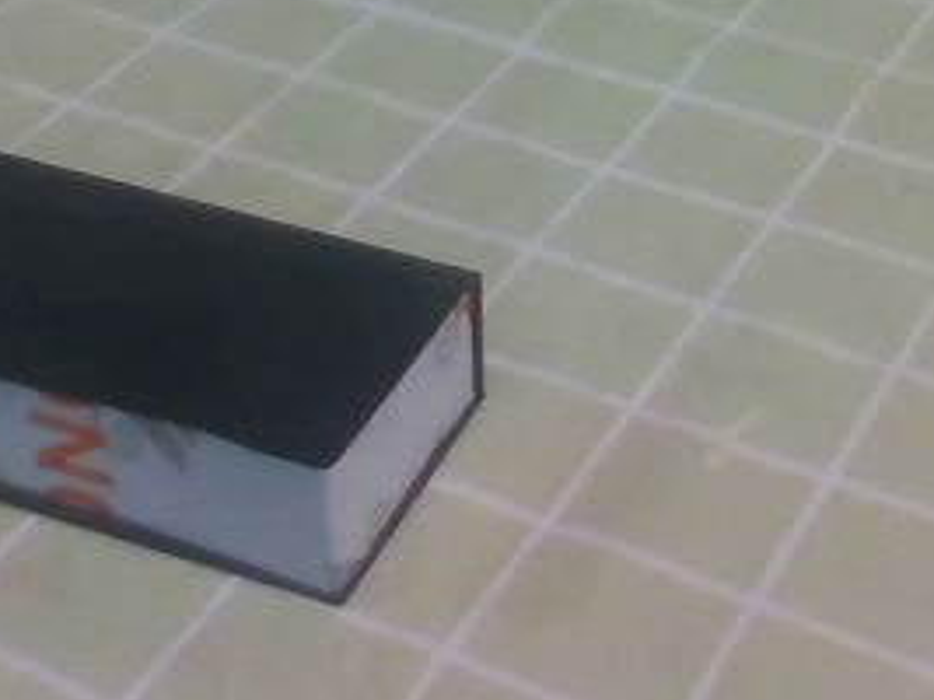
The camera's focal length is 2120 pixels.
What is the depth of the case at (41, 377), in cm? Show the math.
Real size ≈ 7.3 cm
Endpoints: (4, 500), (101, 178)
Size in pixels = sqrt((101 - 4)^2 + (500 - 178)^2) = 336 px
Depth = focal length * real size / size in pixels = 2120 * 7.3 / 336 = 46.1 cm
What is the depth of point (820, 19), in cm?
65.8
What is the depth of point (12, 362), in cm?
43.7
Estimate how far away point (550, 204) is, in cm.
57.2
